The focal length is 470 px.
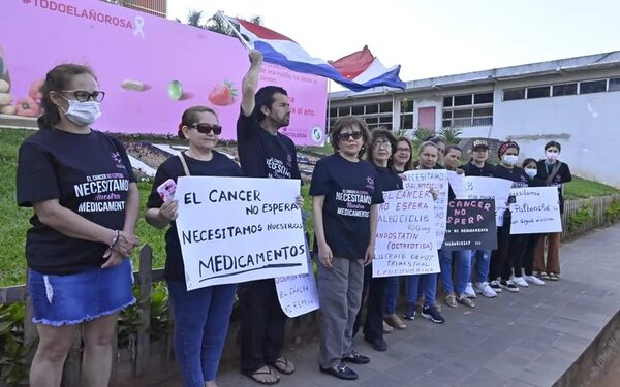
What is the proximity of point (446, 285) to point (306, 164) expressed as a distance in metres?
5.46

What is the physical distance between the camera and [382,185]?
404 cm

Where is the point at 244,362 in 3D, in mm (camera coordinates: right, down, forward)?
(-459, 1186, 3293)

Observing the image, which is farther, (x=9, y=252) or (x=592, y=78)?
(x=592, y=78)

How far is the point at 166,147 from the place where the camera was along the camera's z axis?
807 centimetres

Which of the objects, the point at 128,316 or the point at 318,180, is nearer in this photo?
the point at 128,316

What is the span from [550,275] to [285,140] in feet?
16.7

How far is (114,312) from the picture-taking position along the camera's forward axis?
7.68 feet

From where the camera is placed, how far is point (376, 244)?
13.4 feet

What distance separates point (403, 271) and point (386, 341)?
2.06 ft

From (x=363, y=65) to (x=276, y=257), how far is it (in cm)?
576

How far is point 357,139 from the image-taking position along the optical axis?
11.2 feet

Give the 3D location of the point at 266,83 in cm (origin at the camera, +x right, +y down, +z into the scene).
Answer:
(-81, -203, 862)

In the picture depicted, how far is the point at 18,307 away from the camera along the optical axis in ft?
8.14

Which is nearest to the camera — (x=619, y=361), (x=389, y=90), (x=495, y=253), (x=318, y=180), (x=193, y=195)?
(x=193, y=195)

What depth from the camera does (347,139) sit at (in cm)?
341

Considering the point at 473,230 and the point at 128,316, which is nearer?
the point at 128,316

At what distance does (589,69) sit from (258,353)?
2256 cm

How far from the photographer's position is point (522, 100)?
23156 mm

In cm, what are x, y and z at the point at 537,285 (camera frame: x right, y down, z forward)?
(303, 122, 625)

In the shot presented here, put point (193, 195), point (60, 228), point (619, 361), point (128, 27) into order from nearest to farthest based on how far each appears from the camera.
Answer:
point (60, 228), point (193, 195), point (619, 361), point (128, 27)

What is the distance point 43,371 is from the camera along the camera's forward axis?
2176 millimetres

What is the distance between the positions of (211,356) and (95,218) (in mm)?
1158
